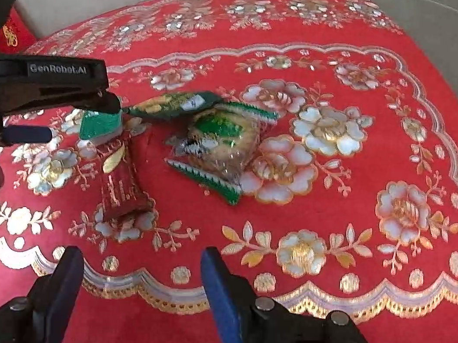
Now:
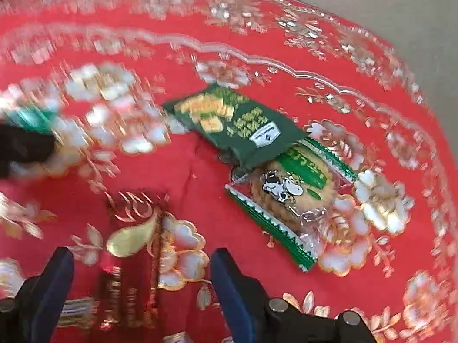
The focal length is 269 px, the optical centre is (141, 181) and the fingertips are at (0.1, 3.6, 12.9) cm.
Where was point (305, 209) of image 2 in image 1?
[220, 156]
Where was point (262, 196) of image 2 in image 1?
[193, 159]
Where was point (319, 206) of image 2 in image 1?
[233, 151]
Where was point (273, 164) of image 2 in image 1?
[192, 131]
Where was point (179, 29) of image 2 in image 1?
[139, 54]
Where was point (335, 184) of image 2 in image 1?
[259, 128]
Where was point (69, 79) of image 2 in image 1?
[63, 121]
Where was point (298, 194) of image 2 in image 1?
[213, 147]
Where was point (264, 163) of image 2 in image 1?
[186, 132]
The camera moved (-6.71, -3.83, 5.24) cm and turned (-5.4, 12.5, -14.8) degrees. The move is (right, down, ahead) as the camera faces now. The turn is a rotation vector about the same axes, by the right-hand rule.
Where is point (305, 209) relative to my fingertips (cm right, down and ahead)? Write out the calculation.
In image 1: (220, 156)
Lens distortion: too large to triangulate
Depth by eye: about 12.2 cm
Right of the camera: about 8.6 cm
Down from the camera: about 1.4 cm
From the fingertips = (right, down, depth) - fingertips = (8.6, 1.4, 12.2) - (0.1, 3.6, 12.9) = (8.5, -2.2, -0.7) cm
Between the fingers? no
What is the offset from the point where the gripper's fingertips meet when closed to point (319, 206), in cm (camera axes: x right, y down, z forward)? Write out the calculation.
In image 1: (233, 151)
Lens distortion: too large to triangulate
Depth by eye: about 12.2 cm
Right of the camera: about 9.6 cm
Down from the camera: about 1.3 cm
From the fingertips = (right, down, depth) - fingertips = (9.6, 1.3, 12.2) - (0.1, 3.6, 12.9) = (9.5, -2.3, -0.7) cm
Between the fingers? no
